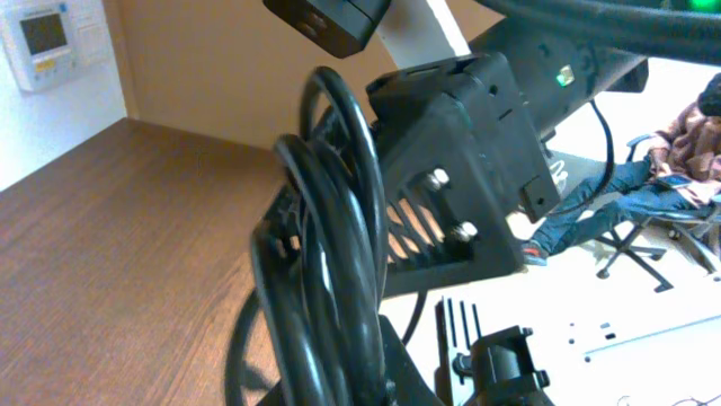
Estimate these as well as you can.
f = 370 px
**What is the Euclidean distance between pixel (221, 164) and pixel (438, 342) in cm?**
56.7

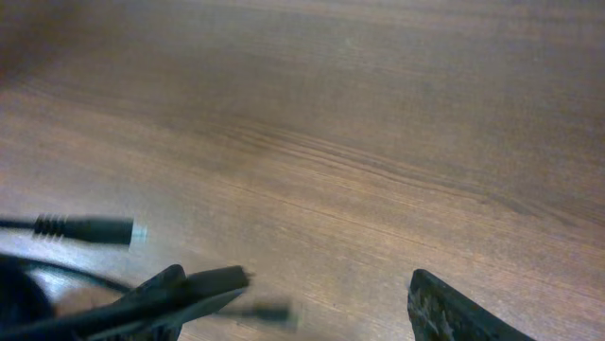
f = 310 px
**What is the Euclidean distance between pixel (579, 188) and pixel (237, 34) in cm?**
56.4

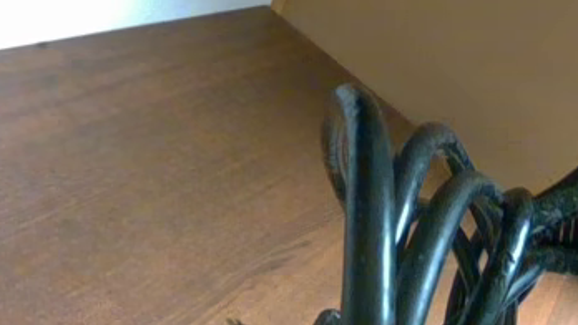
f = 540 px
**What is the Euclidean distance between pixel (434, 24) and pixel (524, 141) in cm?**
24.1

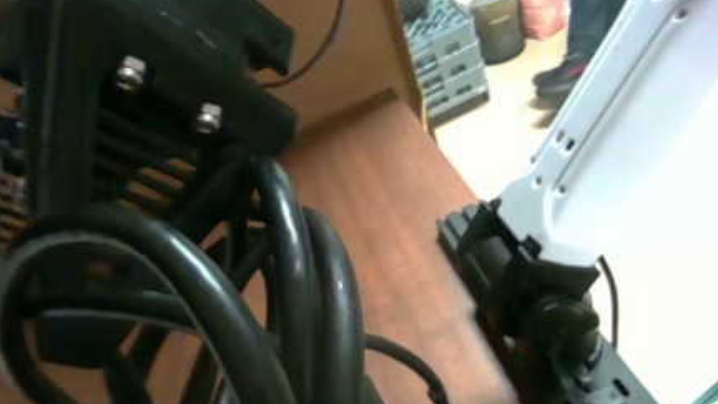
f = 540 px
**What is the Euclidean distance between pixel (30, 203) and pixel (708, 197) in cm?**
184.6

